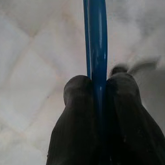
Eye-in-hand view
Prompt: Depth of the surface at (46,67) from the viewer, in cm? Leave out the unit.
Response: 58.8

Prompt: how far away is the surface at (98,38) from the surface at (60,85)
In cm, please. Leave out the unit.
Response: 51.9

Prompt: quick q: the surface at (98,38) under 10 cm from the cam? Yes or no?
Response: Yes.

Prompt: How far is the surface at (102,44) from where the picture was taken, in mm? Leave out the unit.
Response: 85

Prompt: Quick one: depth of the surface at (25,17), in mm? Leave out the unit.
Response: 561

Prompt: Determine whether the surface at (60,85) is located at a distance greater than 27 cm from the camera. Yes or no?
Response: Yes.

